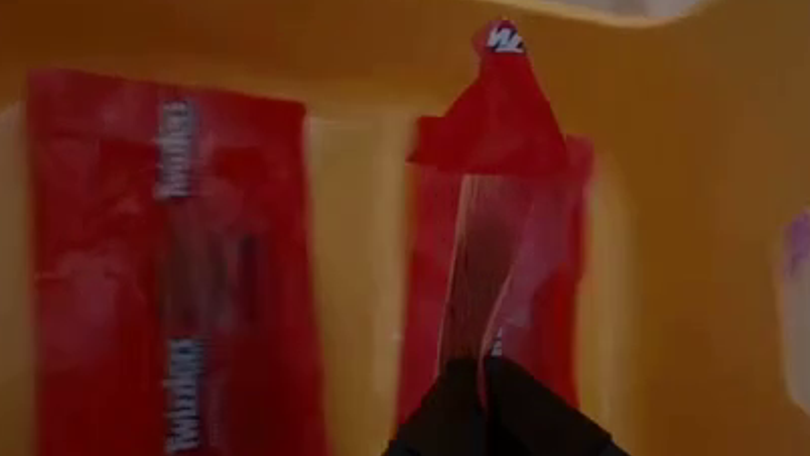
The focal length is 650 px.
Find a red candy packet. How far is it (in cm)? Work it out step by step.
Position in the image: (184, 448)
Edge pixels: (35, 302), (311, 298)
Span in pixels = √((311 - 35)² + (302 - 298)²) = 276 px
Physical span ≈ 6.0 cm
Depth = focal length × physical span / span in pixels = 650 × 6.0 / 276 = 14.1 cm
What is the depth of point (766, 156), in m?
0.157
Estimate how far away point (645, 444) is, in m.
0.186
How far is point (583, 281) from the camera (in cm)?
19.6
